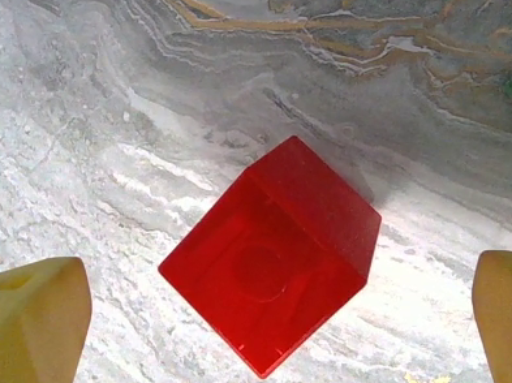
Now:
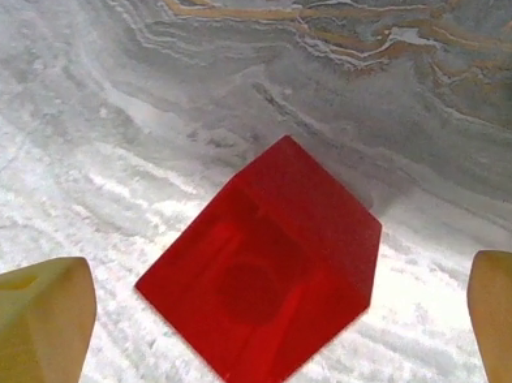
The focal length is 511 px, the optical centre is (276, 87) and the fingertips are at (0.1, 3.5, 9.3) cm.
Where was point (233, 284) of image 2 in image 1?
[247, 267]
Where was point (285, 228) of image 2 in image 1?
[292, 216]
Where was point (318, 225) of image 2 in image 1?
[323, 216]
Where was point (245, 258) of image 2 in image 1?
[257, 243]
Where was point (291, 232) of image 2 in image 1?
[296, 219]
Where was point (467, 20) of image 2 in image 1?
[457, 29]
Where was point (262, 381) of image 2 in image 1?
[273, 352]
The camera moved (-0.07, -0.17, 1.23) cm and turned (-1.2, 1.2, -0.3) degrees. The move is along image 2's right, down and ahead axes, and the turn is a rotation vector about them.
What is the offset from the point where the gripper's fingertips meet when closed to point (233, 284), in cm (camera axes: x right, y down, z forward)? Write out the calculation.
In image 1: (247, 267)
Lens distortion: small
Corrected for the turn = (247, 267) rotated by (1.2, -1.2, 0.3) degrees = (236, 255)
Parallax in y = 255 - 284 = -29 px
Pixels from centre = 255 - 87 = 168 px
Depth = (focal length * move down - pixels from centre * move ahead) / parallax = (511 * (-0.17) - 168 * 1.23) / (-29) = (-86.87 - 206.64) / (-29) = -293.51 / (-29) = 10.1 cm
Right of the camera = (x - centre x) * depth / focal length = (233 - 276) * 10.1 / 511 = -0.8 cm
Down from the camera = (y - centre y) * depth / focal length = (284 - 87) * 10.1 / 511 = 3.9 cm
Offset = (right, down, depth) - fingertips = (-0.8, 3.9, 10.1) - (0.1, 3.5, 9.3) = (-0.9, 0.4, 0.8) cm
Would the fingertips close on that exact spot? maybe
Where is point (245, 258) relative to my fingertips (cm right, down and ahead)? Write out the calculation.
In image 1: (257, 243)
Lens distortion: small
Corrected for the turn = (257, 243) rotated by (1.2, -1.2, 0.3) degrees = (246, 231)
Parallax in y = 231 - 258 = -27 px
Pixels from centre = 231 - 87 = 144 px
Depth = (focal length * move down - pixels from centre * move ahead) / parallax = (511 * (-0.17) - 144 * 1.23) / (-27) = (-86.87 - 177.12) / (-27) = -263.99 / (-27) = 9.8 cm
Right of the camera = (x - centre x) * depth / focal length = (245 - 276) * 9.8 / 511 = -0.6 cm
Down from the camera = (y - centre y) * depth / focal length = (258 - 87) * 9.8 / 511 = 3.3 cm
Offset = (right, down, depth) - fingertips = (-0.6, 3.3, 9.8) - (0.1, 3.5, 9.3) = (-0.7, -0.2, 0.5) cm
Would the fingertips close on that exact spot? maybe
